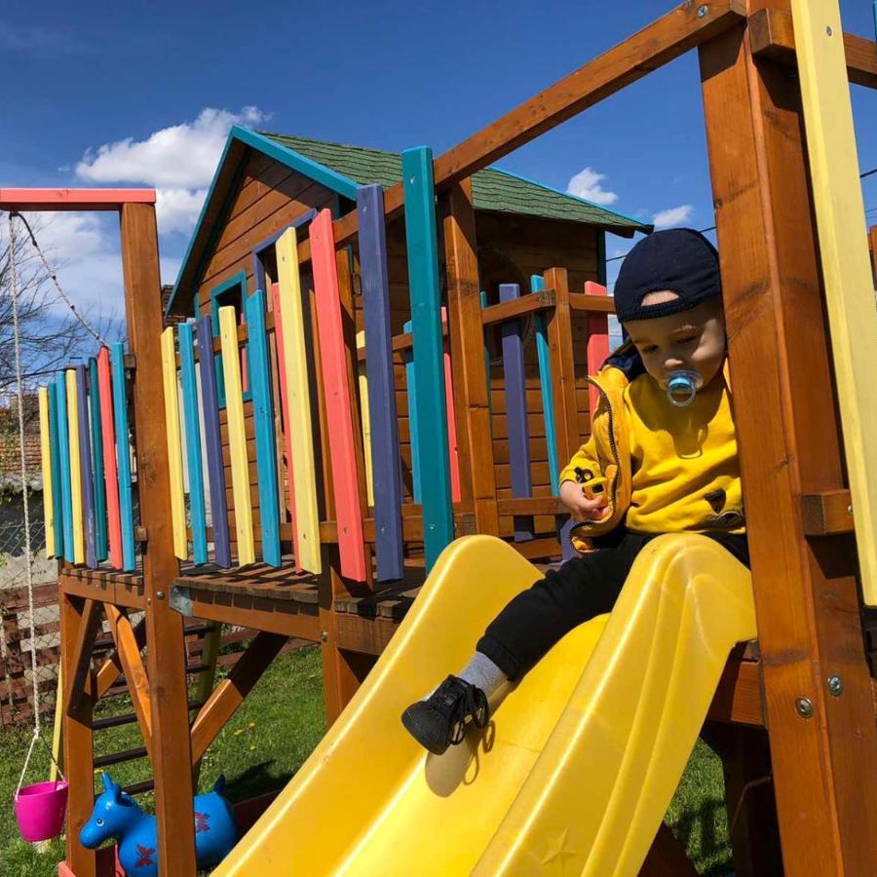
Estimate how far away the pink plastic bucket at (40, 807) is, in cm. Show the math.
Edges: (41, 781), (41, 842)
True size ~ 29.0 cm
Size in pixels = 842 - 781 = 61 px
Focal length ~ 930 px
Depth = focal length * true size / size in pixels = 930 * 29.0 / 61 = 442.1 cm
